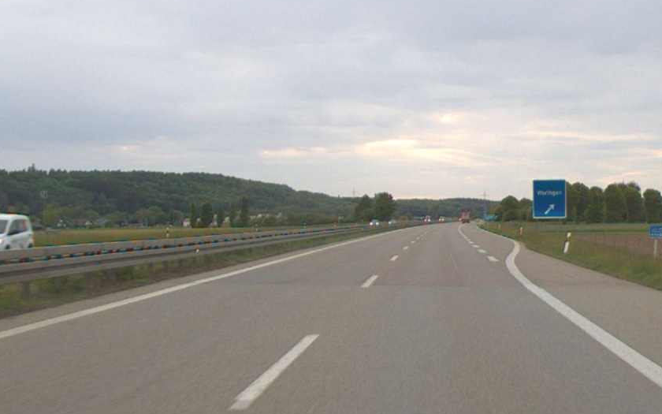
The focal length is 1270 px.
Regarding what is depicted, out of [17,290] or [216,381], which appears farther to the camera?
[17,290]

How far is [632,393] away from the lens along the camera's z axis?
1114 cm

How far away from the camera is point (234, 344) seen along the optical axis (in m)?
15.4

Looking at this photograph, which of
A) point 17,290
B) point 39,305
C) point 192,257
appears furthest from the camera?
point 192,257

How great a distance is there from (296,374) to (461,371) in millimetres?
1632

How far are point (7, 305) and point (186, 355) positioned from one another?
716 cm

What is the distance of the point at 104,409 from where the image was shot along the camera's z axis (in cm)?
1024

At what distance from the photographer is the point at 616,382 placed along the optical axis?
11913 millimetres

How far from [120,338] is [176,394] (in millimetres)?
5191

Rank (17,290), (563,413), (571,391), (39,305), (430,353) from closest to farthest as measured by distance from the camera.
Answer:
(563,413) < (571,391) < (430,353) < (39,305) < (17,290)

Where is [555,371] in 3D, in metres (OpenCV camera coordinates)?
(2.27, 1.58, 12.70)

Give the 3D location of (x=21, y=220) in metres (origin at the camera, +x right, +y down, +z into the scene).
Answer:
(-12.18, 0.52, 52.03)

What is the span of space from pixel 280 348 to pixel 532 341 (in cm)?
316

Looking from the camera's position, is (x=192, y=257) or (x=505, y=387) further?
(x=192, y=257)

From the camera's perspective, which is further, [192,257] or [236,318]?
[192,257]

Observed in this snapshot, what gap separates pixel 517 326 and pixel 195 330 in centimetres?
449

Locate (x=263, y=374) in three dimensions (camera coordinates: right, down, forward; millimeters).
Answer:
(-652, 1558, 12578)

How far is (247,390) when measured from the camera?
11.3m

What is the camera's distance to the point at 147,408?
10.3 m

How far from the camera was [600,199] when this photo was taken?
129ft

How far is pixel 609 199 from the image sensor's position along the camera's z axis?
39125 millimetres

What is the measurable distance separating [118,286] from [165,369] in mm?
14882

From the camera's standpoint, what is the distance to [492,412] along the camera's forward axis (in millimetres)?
9947
